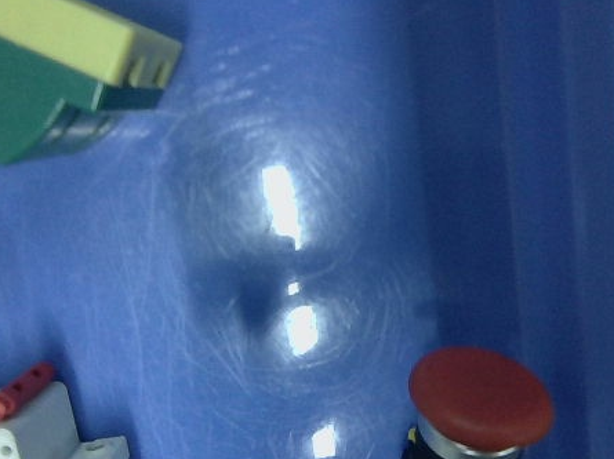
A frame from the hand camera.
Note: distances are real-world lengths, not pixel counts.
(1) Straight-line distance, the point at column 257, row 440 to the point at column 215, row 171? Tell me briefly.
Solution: They're about 3.6 inches apart.
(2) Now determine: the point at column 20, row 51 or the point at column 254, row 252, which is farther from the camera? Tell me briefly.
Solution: It would be the point at column 254, row 252.
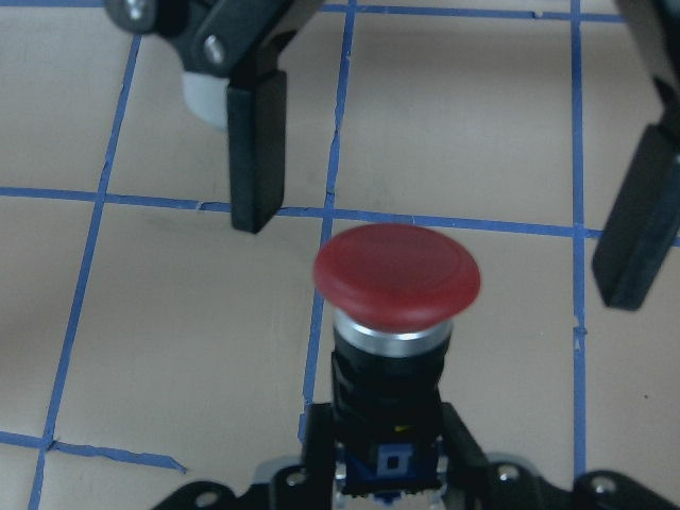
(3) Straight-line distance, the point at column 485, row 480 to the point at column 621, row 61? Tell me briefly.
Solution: They're about 20.9 inches apart.
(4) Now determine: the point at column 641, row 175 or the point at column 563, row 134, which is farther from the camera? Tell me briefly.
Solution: It would be the point at column 563, row 134.
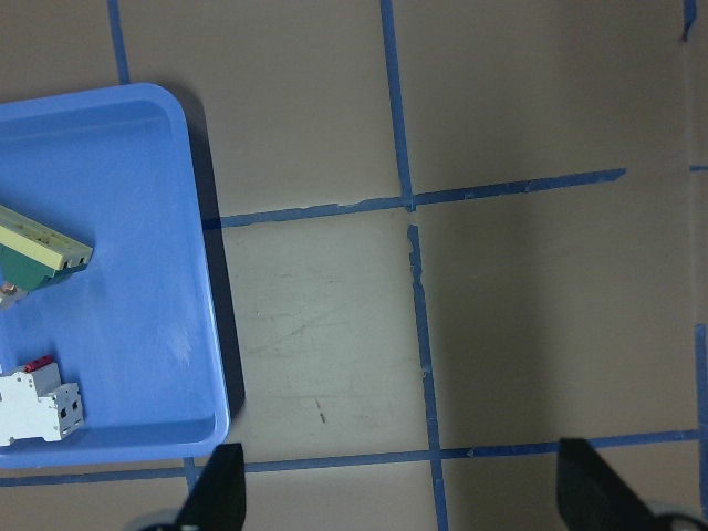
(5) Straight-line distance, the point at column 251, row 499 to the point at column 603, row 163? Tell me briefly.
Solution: They're about 17.7 inches apart.
